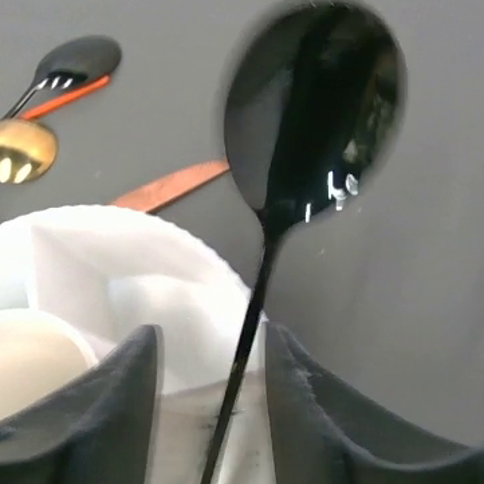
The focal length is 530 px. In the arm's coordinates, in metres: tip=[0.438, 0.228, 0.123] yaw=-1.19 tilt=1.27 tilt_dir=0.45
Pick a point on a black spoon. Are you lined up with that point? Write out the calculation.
Black spoon: at (79, 62)
Where the gripper would land if lowered vertically: (221, 347)
Gap right in the picture: about -0.105 m
Gap up in the picture: about 0.200 m
Picture right, in the arm's axes = (cos(yaw), sin(yaw)) = (cos(-1.19), sin(-1.19)) = (0.372, -0.928)
Picture up, in the arm's axes = (-sin(yaw), cos(yaw)) = (0.928, 0.372)
Move = gap right * picture right + gap up * picture up = -0.105 * (0.372, -0.928) + 0.200 * (0.928, 0.372) = (0.147, 0.172) m
Target = tip + move = (0.438, 0.228) + (0.147, 0.172) = (0.585, 0.400) m
Length of the move = sqrt(0.147^2 + 0.172^2) = 0.226 m
Lined up (within 0.02 m)? 0.226 >= 0.02, so no
